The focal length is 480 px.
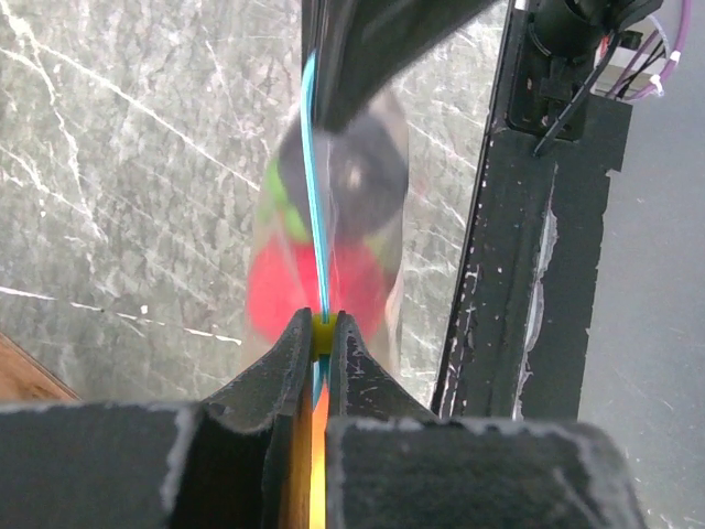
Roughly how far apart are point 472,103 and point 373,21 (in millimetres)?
328

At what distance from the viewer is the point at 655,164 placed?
0.43 metres

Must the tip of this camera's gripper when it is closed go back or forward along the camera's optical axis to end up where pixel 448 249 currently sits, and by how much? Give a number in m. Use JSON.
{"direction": "forward", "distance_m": 0.270}

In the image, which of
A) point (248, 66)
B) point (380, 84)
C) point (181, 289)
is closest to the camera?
point (380, 84)

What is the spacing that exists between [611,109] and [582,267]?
0.15m

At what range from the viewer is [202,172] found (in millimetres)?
415

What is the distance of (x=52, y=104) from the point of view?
1.362 ft

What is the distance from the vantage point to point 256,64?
42.9 cm

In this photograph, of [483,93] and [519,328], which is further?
[483,93]

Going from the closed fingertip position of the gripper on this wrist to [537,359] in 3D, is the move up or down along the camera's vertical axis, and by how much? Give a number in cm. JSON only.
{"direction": "down", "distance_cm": 6.3}

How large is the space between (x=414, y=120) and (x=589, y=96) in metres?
0.17

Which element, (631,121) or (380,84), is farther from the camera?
(631,121)

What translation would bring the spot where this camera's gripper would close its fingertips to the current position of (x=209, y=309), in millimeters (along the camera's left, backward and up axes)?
(114, -253, -19)

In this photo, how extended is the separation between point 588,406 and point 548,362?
0.171 feet

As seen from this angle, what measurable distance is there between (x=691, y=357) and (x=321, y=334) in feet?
1.41

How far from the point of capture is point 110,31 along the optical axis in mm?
426

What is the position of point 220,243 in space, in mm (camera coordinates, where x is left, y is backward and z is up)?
(113, -409, 18)

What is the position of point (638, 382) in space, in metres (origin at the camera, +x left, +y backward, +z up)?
(-0.249, -0.412, -0.103)

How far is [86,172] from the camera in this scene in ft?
1.34

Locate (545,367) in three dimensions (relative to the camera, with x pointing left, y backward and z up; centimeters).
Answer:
(-16.6, -40.7, -8.8)

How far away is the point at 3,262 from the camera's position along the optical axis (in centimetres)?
39.7

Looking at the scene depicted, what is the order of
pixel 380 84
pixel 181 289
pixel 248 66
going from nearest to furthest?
pixel 380 84
pixel 181 289
pixel 248 66

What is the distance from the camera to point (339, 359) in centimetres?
10.2

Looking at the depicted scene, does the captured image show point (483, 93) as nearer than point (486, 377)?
No

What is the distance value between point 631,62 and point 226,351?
1.483 ft

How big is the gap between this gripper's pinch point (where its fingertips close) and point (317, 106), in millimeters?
69

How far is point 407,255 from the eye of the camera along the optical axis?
41.6 cm
